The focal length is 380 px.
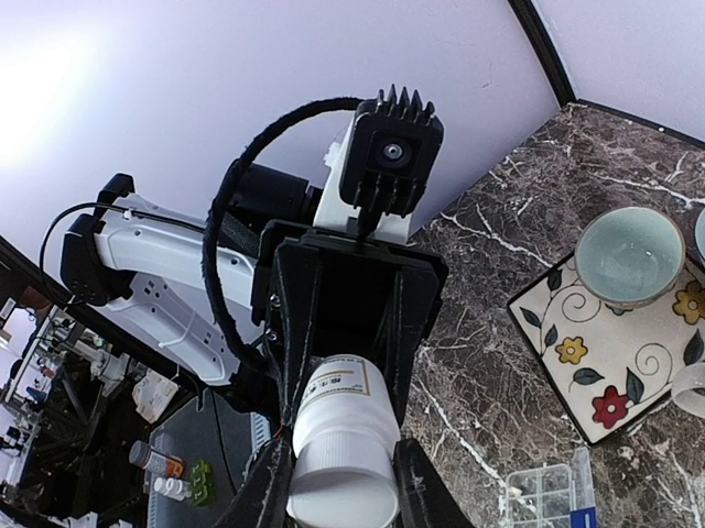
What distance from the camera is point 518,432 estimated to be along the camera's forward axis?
33.8 cm

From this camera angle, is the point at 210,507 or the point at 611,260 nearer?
the point at 611,260

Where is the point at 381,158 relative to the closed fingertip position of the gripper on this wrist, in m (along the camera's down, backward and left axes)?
(-0.096, -0.059, -0.016)

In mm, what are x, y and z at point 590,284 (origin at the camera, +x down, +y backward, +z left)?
(19, -317, -246)

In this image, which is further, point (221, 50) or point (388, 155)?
point (221, 50)

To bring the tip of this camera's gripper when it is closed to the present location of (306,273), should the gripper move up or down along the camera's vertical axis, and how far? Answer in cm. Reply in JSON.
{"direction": "up", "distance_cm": 4.8}

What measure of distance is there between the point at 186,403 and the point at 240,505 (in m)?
0.87

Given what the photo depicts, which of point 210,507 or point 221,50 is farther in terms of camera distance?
point 210,507

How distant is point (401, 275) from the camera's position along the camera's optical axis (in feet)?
0.58

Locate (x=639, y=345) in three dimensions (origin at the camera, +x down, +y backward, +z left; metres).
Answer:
(0.082, -0.291, -0.298)

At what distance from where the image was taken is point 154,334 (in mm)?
419

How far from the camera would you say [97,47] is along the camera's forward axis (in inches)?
17.05

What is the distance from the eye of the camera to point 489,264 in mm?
507

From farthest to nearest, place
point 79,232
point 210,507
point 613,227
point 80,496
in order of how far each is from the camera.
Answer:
point 80,496 > point 210,507 > point 613,227 > point 79,232

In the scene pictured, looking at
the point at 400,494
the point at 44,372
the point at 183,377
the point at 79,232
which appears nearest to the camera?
the point at 400,494

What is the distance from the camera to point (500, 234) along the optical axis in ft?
1.72

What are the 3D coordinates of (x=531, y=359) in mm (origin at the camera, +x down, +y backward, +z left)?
(107, -381, -214)

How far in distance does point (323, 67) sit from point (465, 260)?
0.37m

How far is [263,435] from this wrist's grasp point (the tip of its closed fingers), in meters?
0.56

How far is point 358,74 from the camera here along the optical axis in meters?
0.55

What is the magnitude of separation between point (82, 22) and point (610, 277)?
31.24 inches

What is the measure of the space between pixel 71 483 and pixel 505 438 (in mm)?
3630

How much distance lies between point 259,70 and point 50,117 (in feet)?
1.19

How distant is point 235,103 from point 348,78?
184 millimetres

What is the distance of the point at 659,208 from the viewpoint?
35.6 cm

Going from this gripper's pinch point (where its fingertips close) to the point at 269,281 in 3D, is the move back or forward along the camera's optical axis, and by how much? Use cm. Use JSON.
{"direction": "forward", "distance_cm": 9.2}

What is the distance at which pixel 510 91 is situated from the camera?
2.007 feet
